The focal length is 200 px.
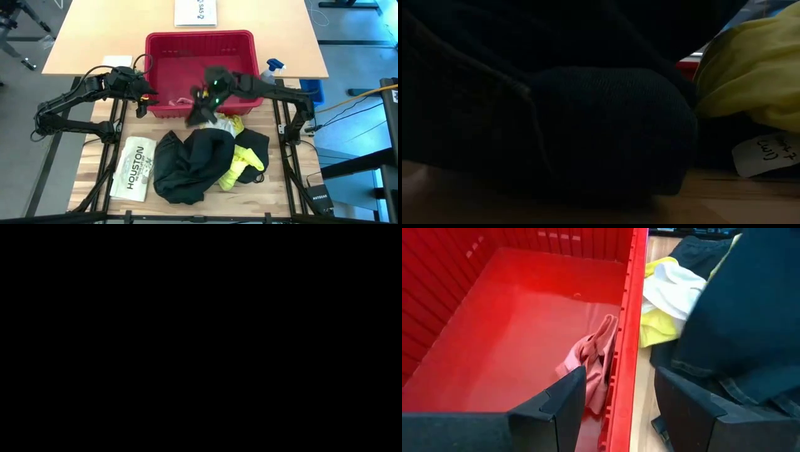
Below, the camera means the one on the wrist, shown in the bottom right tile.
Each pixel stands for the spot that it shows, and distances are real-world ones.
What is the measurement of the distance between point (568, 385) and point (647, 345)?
354mm

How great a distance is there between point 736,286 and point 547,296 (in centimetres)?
41.2

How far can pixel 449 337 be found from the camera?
0.444m

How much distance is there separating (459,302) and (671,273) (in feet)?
1.620

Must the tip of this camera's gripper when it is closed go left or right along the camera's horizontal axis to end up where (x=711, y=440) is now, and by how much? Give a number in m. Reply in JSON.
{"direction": "right", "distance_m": 0.022}

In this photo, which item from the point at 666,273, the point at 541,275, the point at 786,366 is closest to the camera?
the point at 786,366

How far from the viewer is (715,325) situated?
299 millimetres

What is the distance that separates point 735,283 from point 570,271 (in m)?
0.418

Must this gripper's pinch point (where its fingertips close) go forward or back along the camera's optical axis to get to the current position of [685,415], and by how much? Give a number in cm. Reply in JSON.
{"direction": "back", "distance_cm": 3.6}

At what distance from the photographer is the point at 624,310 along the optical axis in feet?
0.821

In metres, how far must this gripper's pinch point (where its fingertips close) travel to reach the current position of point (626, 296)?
0.174

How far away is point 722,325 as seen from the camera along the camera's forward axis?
0.954 feet

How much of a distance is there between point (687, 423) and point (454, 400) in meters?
0.450

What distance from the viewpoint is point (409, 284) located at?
14.53 inches

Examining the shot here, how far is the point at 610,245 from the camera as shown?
53.4 centimetres

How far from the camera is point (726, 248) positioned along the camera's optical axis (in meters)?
0.460

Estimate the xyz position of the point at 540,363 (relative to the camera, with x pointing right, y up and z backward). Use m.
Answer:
(-0.135, -0.048, -0.433)

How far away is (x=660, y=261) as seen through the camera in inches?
16.93

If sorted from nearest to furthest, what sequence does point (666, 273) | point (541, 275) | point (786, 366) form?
point (786, 366), point (666, 273), point (541, 275)

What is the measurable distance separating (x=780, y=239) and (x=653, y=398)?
0.952 ft

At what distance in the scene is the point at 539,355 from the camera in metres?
0.443

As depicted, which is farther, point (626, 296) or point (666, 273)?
point (666, 273)

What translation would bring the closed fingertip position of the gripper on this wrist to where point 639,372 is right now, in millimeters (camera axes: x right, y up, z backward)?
(64, -44, -302)

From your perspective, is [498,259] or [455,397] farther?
[498,259]

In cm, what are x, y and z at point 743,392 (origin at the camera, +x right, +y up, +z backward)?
(20.7, -7.4, -29.2)

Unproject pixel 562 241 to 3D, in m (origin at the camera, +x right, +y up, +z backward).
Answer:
(-0.111, 0.276, -0.553)

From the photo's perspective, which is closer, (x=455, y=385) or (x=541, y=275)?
(x=455, y=385)
